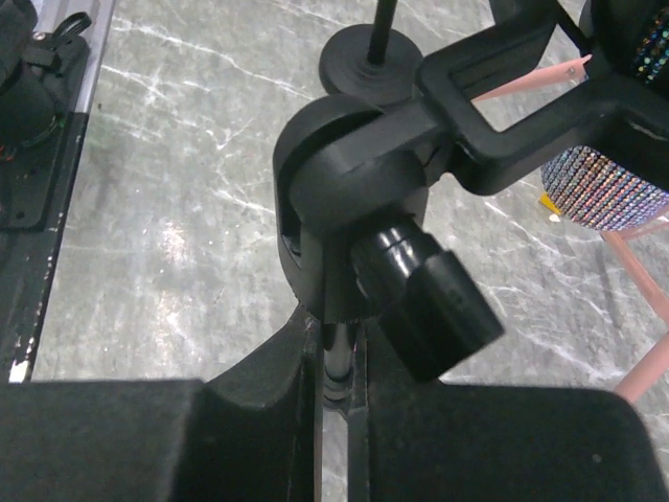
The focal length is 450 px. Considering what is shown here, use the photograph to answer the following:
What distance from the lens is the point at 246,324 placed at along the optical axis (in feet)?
1.195

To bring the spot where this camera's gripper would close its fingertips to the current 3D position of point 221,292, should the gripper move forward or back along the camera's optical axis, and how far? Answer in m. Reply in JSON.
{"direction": "forward", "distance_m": 0.223}

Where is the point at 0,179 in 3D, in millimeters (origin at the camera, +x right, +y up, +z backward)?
(-272, 59, -384)

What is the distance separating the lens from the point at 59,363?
13.56 inches

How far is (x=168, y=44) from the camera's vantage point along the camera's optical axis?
0.460m

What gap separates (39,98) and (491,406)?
444 millimetres

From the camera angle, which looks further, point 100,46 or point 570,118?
point 100,46

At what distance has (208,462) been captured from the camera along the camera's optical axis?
1.30 inches

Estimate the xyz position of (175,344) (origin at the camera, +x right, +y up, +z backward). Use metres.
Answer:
(-0.122, -0.072, -0.355)

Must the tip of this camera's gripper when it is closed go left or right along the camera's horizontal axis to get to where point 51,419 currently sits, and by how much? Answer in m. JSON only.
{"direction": "left", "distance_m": 0.024}

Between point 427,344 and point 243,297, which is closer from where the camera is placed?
point 427,344

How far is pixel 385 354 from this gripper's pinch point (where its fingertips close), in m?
0.057

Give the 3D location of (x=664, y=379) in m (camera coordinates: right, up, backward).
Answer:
(0.284, -0.110, -0.371)

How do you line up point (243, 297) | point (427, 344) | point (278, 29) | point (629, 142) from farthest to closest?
1. point (278, 29)
2. point (243, 297)
3. point (629, 142)
4. point (427, 344)

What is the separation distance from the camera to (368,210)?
8.7cm

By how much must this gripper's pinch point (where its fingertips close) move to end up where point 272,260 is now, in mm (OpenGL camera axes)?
(-55, 10, -236)

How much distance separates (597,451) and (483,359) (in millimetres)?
361

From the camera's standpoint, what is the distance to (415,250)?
0.278ft

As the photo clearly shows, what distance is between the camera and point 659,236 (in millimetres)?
421

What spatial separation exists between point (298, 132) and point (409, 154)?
2.4cm

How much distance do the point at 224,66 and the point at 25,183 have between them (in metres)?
0.205

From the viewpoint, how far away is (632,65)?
0.335 feet

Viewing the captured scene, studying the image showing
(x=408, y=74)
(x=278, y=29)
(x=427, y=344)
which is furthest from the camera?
(x=278, y=29)

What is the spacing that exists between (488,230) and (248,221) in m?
0.217

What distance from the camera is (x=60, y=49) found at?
435 millimetres

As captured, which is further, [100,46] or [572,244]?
[100,46]

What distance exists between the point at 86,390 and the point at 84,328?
0.366 metres
